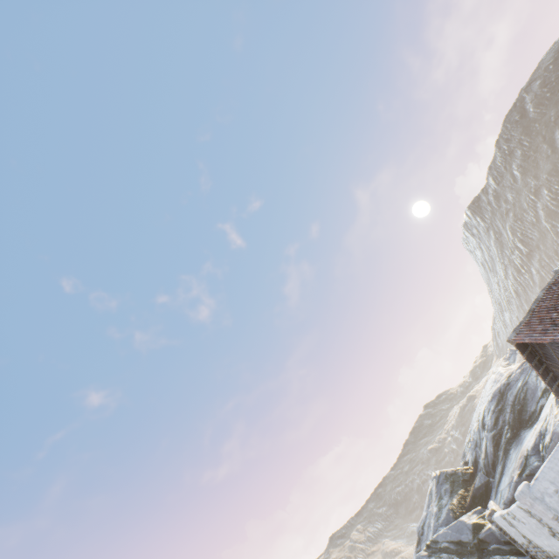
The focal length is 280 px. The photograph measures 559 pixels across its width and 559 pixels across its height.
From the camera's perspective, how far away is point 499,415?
24312mm

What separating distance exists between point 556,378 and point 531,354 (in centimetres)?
157

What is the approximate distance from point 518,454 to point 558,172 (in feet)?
290

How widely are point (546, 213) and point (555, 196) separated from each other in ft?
15.4

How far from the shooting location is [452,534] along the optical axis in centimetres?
1831

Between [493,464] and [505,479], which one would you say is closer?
[505,479]

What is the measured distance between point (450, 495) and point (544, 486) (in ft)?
52.4

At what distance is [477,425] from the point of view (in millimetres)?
27312

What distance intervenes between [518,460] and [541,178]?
92.7 m

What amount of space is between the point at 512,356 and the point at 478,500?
536 inches

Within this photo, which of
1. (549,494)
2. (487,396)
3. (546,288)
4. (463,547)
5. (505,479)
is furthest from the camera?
(487,396)

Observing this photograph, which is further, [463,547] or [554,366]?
[463,547]

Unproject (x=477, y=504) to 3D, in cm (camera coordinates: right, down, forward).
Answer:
(1556, 1769, 2198)

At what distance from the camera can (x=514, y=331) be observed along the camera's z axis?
39.8ft

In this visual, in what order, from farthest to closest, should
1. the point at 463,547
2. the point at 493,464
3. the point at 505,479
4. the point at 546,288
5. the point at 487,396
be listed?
the point at 487,396 > the point at 493,464 > the point at 505,479 > the point at 463,547 > the point at 546,288

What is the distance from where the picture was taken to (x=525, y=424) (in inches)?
864

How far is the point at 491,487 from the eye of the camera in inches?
868

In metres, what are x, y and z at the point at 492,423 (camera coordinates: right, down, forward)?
(18.50, 12.50, 24.31)

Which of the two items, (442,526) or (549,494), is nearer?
(549,494)

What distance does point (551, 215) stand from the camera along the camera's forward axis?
249 feet

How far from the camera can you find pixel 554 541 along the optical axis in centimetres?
1159

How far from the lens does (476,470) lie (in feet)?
83.3

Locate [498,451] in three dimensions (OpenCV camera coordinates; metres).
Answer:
(17.82, 13.98, 22.77)
